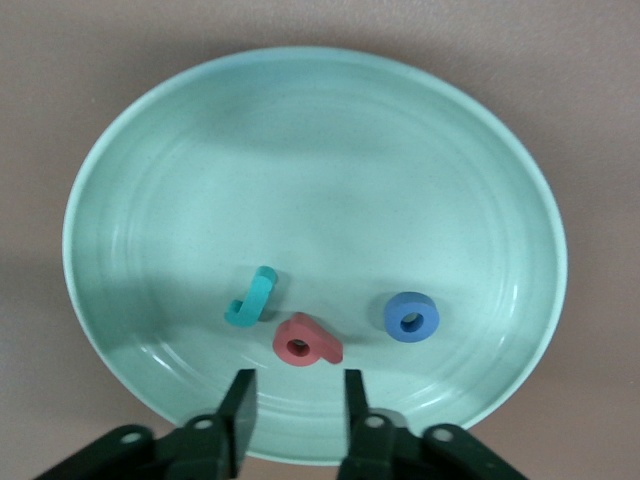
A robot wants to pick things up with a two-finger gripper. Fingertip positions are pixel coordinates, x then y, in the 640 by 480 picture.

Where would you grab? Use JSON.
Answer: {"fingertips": [[255, 367], [365, 315]]}

